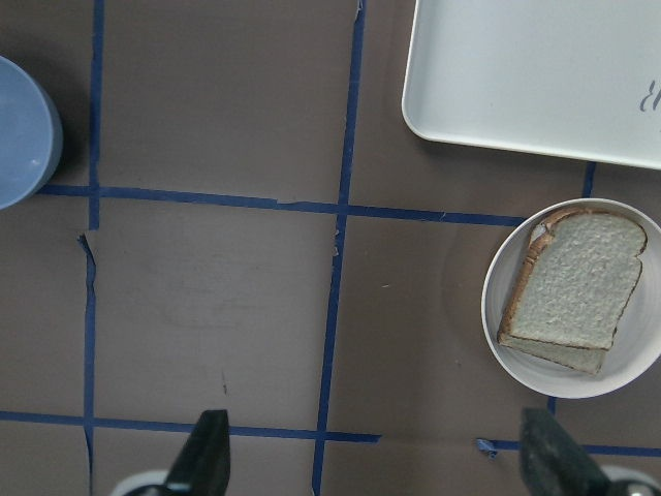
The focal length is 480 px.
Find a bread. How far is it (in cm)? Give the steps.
Position in the image: (579, 274)
Endpoints: (549, 358), (601, 210)
Size in pixels = sqrt((601 - 549)**2 + (358 - 210)**2) = 157 px
True size ~ 15.5 cm
Depth = focal length * true size / size in pixels = 480 * 15.5 / 157 = 47.4 cm
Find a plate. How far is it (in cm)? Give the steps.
Position in the image: (634, 351)
Endpoints: (571, 200), (571, 397)
Size in pixels = 397 - 200 = 197 px
True size ~ 19.6 cm
Depth = focal length * true size / size in pixels = 480 * 19.6 / 197 = 47.8 cm
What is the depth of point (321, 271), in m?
0.48
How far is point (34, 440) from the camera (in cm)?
49.5
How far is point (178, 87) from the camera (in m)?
0.45
